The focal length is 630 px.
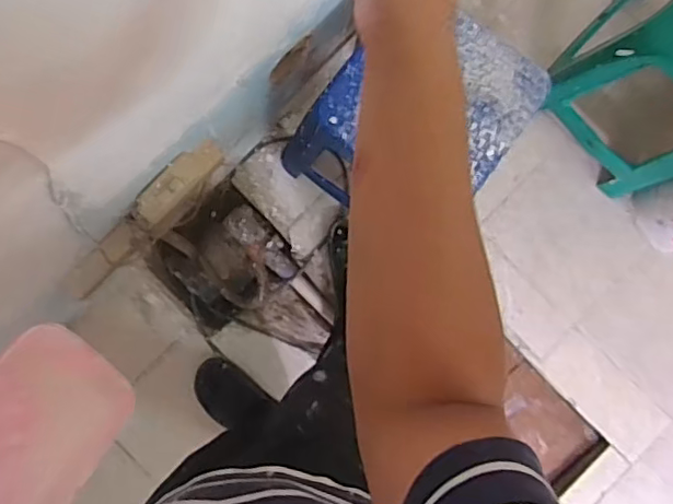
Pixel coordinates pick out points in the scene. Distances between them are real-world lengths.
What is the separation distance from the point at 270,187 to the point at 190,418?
1.711ft

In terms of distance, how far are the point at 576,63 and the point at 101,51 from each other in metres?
0.907

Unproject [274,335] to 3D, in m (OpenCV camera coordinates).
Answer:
(-0.144, 0.176, 1.376)

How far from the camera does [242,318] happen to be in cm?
140.3

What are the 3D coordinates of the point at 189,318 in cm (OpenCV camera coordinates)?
(-33.7, 14.6, 140.1)

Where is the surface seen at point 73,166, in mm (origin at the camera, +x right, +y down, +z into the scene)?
(-300, -97, 681)

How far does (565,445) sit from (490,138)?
0.844 meters

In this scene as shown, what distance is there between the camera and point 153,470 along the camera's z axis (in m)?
1.292

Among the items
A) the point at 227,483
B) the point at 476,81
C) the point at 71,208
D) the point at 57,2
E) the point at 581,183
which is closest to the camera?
the point at 57,2

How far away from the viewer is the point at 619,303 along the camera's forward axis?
1451 millimetres

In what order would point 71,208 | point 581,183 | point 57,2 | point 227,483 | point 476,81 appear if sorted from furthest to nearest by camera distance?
1. point 581,183
2. point 476,81
3. point 71,208
4. point 227,483
5. point 57,2

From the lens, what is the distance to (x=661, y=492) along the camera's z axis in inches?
58.20

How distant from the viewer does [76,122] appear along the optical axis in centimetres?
58.9

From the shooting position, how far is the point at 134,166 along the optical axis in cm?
84.7

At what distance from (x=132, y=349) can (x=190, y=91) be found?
2.449 feet

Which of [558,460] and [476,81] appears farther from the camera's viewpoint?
[558,460]

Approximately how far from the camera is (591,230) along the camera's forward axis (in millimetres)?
1435

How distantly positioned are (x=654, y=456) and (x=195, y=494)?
1.224m

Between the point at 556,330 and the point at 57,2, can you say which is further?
the point at 556,330

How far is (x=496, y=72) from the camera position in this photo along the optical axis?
0.939 meters

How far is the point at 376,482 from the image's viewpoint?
38.3 cm

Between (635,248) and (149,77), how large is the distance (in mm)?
1159

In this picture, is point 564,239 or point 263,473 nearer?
point 263,473
